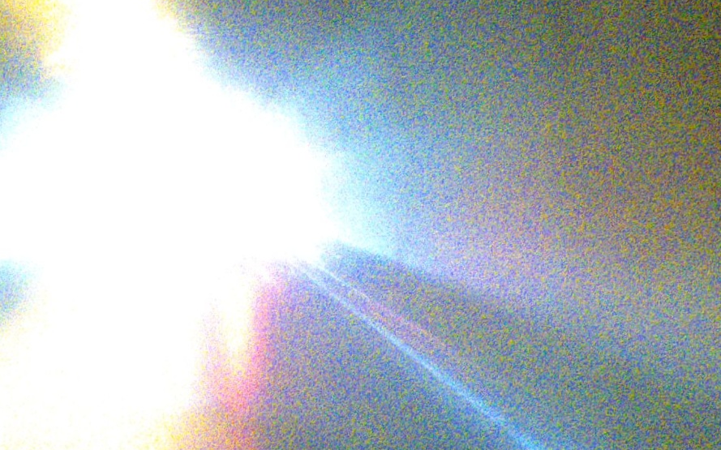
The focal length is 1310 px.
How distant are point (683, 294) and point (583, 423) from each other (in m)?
2.67

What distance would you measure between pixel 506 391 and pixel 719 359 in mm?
1487

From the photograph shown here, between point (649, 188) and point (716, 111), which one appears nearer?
point (716, 111)

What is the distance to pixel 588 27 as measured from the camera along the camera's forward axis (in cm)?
1269

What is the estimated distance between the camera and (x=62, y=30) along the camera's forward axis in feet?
103

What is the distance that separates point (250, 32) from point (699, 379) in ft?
77.9

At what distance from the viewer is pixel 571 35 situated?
13716mm

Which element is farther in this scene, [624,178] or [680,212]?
[624,178]

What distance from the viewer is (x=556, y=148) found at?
14423mm

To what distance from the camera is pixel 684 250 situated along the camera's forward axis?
409 inches

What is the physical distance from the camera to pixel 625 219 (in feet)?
39.7

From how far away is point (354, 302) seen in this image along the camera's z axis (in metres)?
17.6

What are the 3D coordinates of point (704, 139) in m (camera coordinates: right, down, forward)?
(2.66, -0.64, 10.49)

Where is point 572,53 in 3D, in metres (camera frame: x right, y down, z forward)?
(2.13, -1.65, 13.43)

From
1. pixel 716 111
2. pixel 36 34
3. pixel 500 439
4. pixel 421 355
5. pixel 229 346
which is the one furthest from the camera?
pixel 36 34

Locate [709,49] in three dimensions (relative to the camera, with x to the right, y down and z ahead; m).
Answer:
(2.58, -1.25, 9.99)

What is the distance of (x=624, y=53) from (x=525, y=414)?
4123 mm

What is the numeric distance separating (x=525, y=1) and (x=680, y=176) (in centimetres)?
464

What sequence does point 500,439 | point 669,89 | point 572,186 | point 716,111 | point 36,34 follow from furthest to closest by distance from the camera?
point 36,34
point 572,186
point 669,89
point 716,111
point 500,439

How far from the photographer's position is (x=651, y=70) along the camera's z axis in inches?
445

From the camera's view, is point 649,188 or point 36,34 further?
point 36,34

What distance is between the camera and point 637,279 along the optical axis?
11.6 m

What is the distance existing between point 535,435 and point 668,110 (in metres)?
3.80
